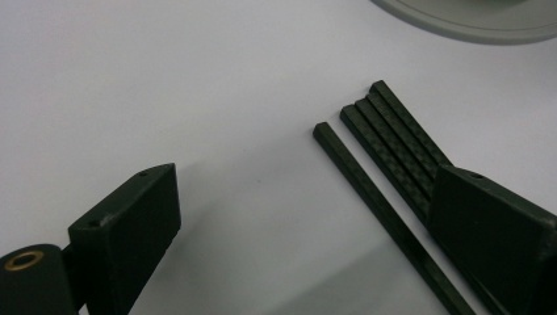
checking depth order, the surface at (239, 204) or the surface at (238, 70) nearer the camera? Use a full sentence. For the surface at (239, 204) versus the surface at (238, 70), closer to the camera is the surface at (239, 204).
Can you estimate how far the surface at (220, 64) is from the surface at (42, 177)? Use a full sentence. The direct distance between the surface at (42, 177) and the surface at (220, 64) works out to 0.087 m.
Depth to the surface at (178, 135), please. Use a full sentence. From the viewpoint of this photo, the surface at (178, 135) is 0.120 m away.
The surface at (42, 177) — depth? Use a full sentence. The z-distance from the camera to the surface at (42, 177) is 0.112 m.
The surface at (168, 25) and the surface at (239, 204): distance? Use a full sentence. A straight line from the surface at (168, 25) to the surface at (239, 204) would be 0.102 m long.
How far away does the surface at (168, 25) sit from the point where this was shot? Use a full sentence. The surface at (168, 25) appears at a camera distance of 0.146 m.
